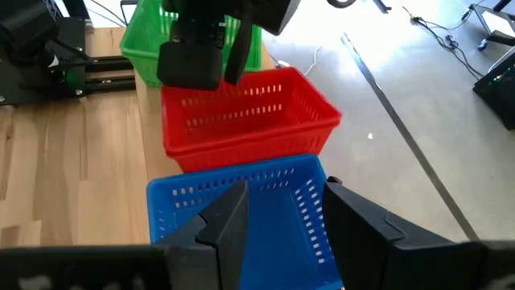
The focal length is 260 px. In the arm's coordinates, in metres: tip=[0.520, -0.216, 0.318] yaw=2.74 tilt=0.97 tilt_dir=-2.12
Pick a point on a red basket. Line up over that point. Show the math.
Red basket: pixel (265, 119)
Going straight down, the gripper lands at: (226, 282)
Error right in the picture ≈ 0.029 m
Error up in the picture ≈ 0.195 m
Picture right, in the arm's axes = (cos(yaw), sin(yaw)) = (cos(2.74), sin(2.74)) = (-0.920, 0.391)
Picture up, in the arm's axes = (-sin(yaw), cos(yaw)) = (-0.391, -0.920)
Move = error right × picture right + error up × picture up = 0.029 × (-0.920, 0.391) + 0.195 × (-0.391, -0.920) = (-0.103, -0.168) m
Goal = tip + move = (0.520, -0.216) + (-0.103, -0.168) = (0.417, -0.384) m
Distance to move = √((-0.103)² + (-0.168)²) = 0.197 m
Lined up before the move (within 0.02 m)? 0.197 ≥ 0.02, so no
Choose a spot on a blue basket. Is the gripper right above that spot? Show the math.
Blue basket: pixel (288, 263)
Going straight down, the gripper lands at: (226, 282)
Error right in the picture ≈ 0.047 m
Error up in the picture ≈ 0.002 m
Picture right, in the arm's axes = (cos(yaw), sin(yaw)) = (cos(2.74), sin(2.74)) = (-0.920, 0.391)
Picture up, in the arm's axes = (-sin(yaw), cos(yaw)) = (-0.391, -0.920)
Move = error right × picture right + error up × picture up = 0.047 × (-0.920, 0.391) + 0.002 × (-0.391, -0.920) = (-0.044, 0.017) m
Goal = tip + move = (0.520, -0.216) + (-0.044, 0.017) = (0.476, -0.199) m
Distance to move = √((-0.044)² + 0.017²) = 0.047 m
Lined up (within 0.02 m)? 0.047 ≥ 0.02, so no
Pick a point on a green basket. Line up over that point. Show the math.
Green basket: pixel (140, 41)
Going straight down, the gripper lands at: (226, 282)
Error right in the picture ≈ -0.146 m
Error up in the picture ≈ 0.250 m
Picture right, in the arm's axes = (cos(yaw), sin(yaw)) = (cos(2.74), sin(2.74)) = (-0.920, 0.391)
Picture up, in the arm's axes = (-sin(yaw), cos(yaw)) = (-0.391, -0.920)
Move = error right × picture right + error up × picture up = -0.146 × (-0.920, 0.391) + 0.250 × (-0.391, -0.920) = (0.037, -0.287) m
Goal = tip + move = (0.520, -0.216) + (0.037, -0.287) = (0.557, -0.503) m
Distance to move = √(0.037² + (-0.287)²) = 0.289 m
Lined up before the move (within 0.02 m)? 0.289 ≥ 0.02, so no
